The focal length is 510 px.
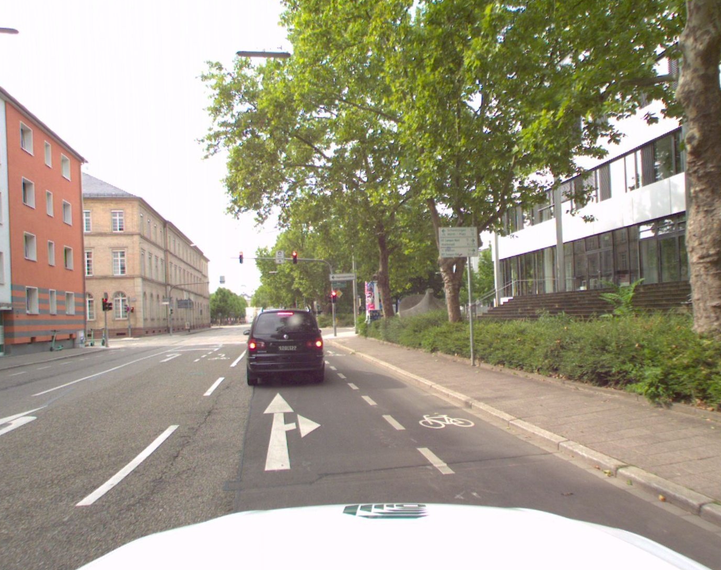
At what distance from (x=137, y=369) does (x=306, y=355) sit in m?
7.98

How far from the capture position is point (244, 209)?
2586 centimetres

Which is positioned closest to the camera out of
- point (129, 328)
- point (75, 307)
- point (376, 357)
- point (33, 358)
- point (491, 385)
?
point (491, 385)

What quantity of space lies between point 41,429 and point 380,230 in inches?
814

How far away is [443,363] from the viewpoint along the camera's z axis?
44.8 ft

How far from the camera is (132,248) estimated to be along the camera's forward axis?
166 ft

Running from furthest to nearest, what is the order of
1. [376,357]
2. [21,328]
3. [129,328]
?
[129,328] > [21,328] > [376,357]

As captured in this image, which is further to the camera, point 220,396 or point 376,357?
point 376,357

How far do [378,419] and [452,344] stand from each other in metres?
7.76

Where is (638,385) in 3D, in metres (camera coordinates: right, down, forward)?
(3.85, 1.38, 6.81)

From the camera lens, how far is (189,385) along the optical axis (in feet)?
38.4

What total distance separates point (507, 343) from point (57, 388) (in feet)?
35.6

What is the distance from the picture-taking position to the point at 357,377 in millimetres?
12520

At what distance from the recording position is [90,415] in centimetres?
831

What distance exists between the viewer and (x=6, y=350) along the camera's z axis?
2446 centimetres

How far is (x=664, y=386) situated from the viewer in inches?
266

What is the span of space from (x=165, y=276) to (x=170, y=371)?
51146mm

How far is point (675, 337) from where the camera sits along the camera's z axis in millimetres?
6788

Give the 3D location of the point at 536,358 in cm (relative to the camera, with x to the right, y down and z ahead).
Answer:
(360, 150, 1015)

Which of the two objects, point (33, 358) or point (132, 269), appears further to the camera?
point (132, 269)

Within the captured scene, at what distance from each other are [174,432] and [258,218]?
22705 millimetres

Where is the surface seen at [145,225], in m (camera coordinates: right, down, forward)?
(-22.53, -6.11, 54.47)

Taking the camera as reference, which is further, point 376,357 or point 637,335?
point 376,357
